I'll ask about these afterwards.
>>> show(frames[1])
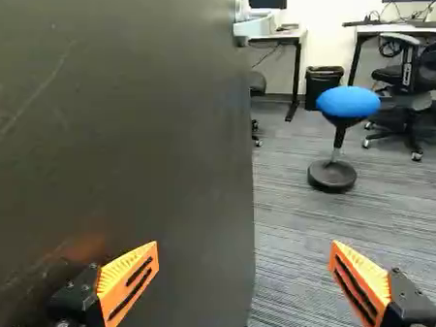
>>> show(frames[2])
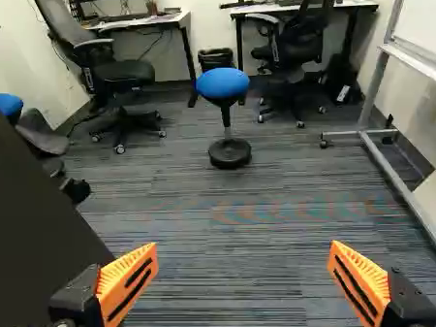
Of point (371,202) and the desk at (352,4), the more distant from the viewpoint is the desk at (352,4).
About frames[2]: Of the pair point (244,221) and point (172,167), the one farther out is point (172,167).
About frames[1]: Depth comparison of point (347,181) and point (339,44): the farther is point (339,44).
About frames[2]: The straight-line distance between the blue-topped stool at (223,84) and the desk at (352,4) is 5.2 ft.
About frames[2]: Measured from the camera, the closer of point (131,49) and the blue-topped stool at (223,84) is the blue-topped stool at (223,84).
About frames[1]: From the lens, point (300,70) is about 8.4 ft away.
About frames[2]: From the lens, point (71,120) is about 8.3 ft away.
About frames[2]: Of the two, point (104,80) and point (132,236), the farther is point (104,80).
